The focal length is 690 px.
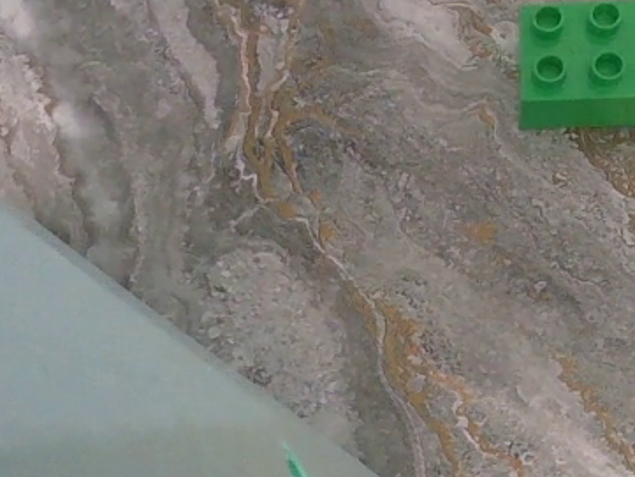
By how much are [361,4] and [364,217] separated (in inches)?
3.03

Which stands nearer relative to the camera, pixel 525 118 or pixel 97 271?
pixel 525 118

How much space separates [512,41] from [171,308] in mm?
140

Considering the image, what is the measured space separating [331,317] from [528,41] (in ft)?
0.33

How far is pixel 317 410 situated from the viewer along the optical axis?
202 mm

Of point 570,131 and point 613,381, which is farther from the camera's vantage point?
point 570,131

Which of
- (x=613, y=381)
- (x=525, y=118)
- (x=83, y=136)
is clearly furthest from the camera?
(x=83, y=136)

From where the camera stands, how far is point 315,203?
0.728 ft

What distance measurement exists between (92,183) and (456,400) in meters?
0.14

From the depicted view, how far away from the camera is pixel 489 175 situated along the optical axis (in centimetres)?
21.2

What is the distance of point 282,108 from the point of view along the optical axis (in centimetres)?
23.5

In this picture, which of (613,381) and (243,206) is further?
(243,206)

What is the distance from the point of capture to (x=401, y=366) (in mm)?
200

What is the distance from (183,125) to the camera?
0.24 m

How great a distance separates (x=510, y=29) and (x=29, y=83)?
172 mm

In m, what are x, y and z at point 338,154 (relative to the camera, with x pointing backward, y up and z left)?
(-0.225, 0.027, -0.007)

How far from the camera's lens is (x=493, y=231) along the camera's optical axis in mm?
206

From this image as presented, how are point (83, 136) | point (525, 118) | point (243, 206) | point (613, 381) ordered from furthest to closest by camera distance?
point (83, 136), point (243, 206), point (525, 118), point (613, 381)

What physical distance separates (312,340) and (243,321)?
0.02 m

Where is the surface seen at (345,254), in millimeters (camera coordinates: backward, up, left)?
(-215, -5, -9)

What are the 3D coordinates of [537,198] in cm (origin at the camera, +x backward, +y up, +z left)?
(-20.6, 1.2, -6.7)

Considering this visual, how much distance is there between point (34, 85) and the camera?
261 millimetres

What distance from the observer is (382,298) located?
0.21m
